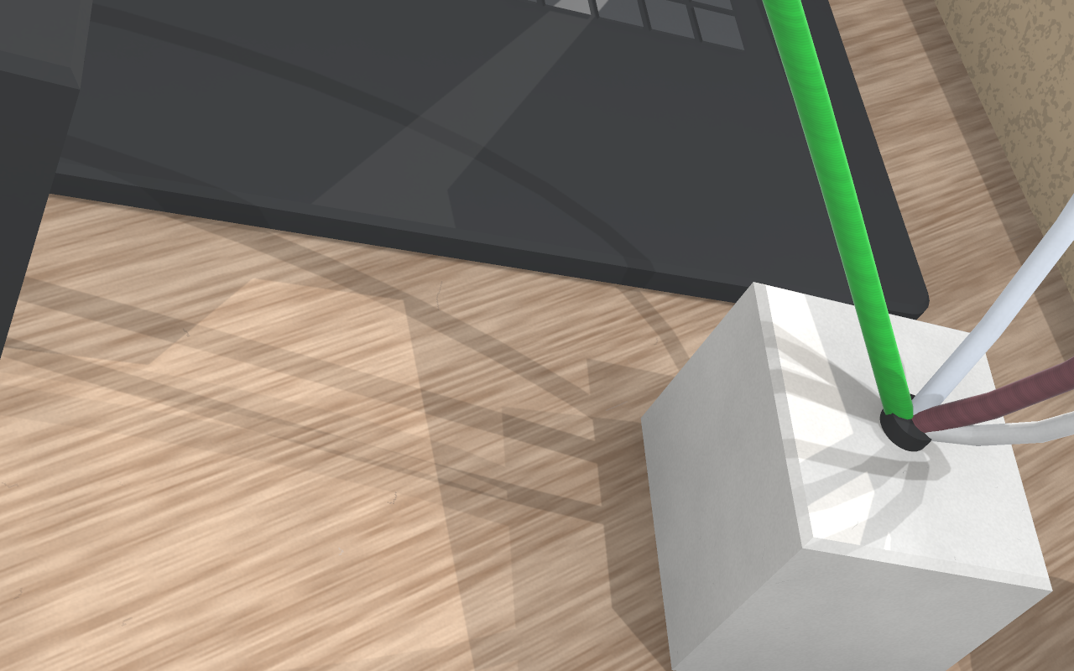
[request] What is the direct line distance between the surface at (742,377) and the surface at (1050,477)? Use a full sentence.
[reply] From the surface at (742,377) to the surface at (1050,477) it is 15.5 centimeters.
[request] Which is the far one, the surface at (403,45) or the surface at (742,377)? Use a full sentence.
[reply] Out of the surface at (403,45) and the surface at (742,377), the one further from the camera is the surface at (403,45).
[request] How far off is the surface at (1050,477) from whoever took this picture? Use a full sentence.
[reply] From the lens, the surface at (1050,477) is about 50.8 centimeters away.
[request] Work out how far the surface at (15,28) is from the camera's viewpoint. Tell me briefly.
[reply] The scene depth at the surface at (15,28) is 24.6 centimeters.
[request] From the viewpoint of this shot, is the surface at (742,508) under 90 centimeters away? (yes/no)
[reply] yes
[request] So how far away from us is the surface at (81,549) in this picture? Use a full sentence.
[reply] From where the picture was taken, the surface at (81,549) is about 36.2 centimeters away.
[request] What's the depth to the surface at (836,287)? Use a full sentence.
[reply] In camera coordinates, the surface at (836,287) has a depth of 50.0 centimeters.
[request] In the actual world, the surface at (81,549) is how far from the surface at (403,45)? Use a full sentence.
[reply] In the real scene, the surface at (81,549) and the surface at (403,45) are separated by 18.9 centimeters, point to point.
